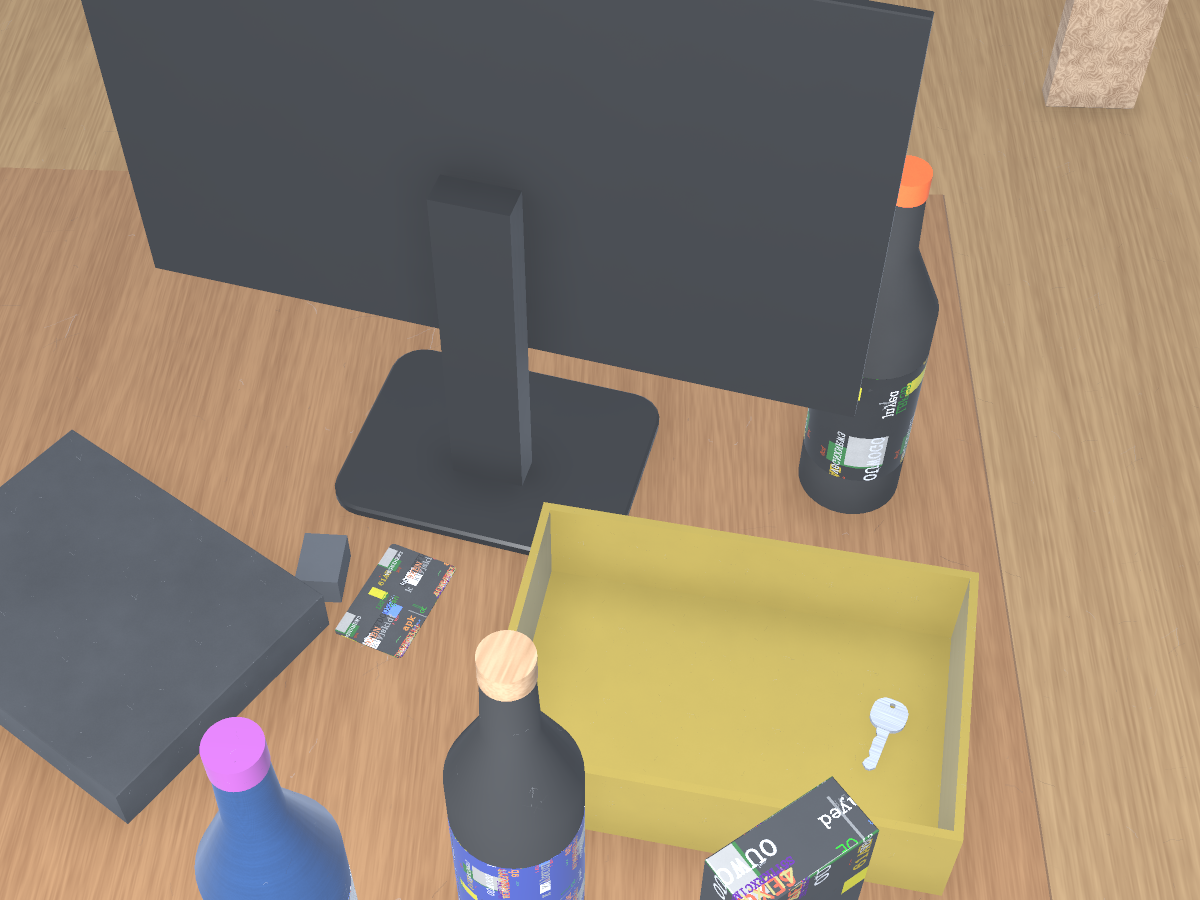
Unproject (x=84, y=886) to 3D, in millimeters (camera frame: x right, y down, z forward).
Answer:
(-325, 275, 1021)

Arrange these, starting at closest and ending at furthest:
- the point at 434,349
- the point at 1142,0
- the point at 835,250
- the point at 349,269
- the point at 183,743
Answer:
the point at 835,250, the point at 183,743, the point at 349,269, the point at 434,349, the point at 1142,0

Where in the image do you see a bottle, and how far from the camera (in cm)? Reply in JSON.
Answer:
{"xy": [891, 378], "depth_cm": 110.1}

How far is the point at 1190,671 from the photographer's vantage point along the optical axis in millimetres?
2062

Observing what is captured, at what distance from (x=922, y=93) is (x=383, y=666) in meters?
1.983

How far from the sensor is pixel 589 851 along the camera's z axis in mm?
1039

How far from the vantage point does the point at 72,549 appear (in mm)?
1143

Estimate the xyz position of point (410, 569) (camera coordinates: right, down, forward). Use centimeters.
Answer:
(-13.8, 8.7, 117.9)

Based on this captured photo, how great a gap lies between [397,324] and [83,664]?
0.398 metres

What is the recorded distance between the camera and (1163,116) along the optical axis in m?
2.776

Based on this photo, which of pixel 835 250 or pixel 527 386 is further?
pixel 527 386

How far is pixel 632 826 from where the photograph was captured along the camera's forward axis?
3.391 ft

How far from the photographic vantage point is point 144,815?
1053 mm

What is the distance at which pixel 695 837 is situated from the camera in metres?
1.028

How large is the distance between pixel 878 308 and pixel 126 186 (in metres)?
0.730

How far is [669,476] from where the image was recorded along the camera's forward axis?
4.062 ft

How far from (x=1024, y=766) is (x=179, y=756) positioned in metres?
0.559

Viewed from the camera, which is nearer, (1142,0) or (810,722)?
(810,722)
